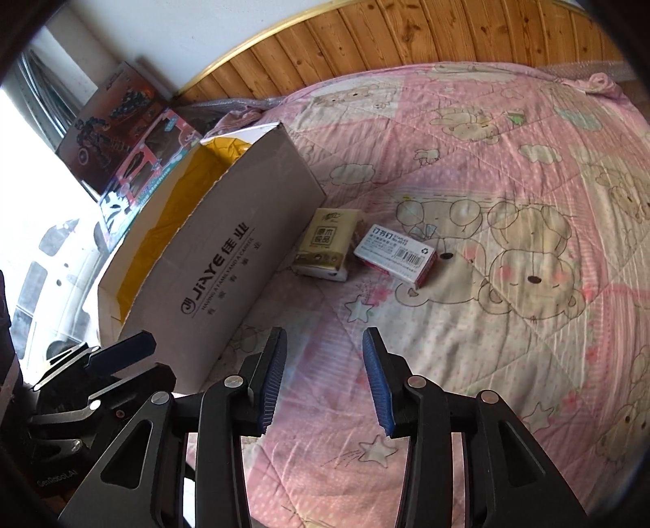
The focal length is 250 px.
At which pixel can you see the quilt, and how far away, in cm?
(507, 182), 20.8 cm

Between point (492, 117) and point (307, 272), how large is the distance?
357 mm

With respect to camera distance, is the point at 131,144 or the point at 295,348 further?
the point at 131,144

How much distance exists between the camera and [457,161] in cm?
25.0

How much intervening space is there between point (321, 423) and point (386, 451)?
5.8 centimetres

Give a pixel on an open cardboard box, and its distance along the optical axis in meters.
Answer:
(228,260), 0.230 meters

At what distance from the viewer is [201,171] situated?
1.173ft

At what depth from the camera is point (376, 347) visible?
0.097m

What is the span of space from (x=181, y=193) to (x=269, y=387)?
14.94 inches

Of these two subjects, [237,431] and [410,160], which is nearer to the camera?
[237,431]

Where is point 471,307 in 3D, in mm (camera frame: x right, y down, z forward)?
(120, 32, 175)

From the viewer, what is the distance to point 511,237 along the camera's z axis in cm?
18.2

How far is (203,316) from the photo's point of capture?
228mm

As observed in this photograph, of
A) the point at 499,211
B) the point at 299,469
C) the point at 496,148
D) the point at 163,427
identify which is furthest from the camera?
the point at 496,148

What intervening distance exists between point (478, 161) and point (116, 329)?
0.486 metres

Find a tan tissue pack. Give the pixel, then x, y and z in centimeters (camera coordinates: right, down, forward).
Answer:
(329, 243), at (0.7, -2.4, 24.0)

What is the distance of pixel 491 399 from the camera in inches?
2.44

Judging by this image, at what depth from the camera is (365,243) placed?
233 mm

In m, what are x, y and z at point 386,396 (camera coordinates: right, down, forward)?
(0.021, 0.042, 0.072)

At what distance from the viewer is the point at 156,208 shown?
0.331 meters
